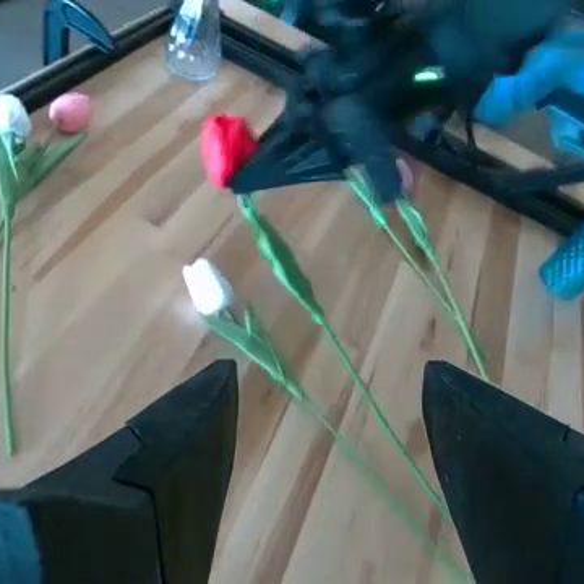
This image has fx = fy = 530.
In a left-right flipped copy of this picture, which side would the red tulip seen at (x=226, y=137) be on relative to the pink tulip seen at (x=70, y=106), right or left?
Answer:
Left.
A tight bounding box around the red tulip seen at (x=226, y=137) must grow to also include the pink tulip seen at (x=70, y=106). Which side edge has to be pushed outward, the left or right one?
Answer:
Left.
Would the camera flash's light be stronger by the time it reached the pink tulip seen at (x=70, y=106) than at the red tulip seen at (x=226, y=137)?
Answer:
No.
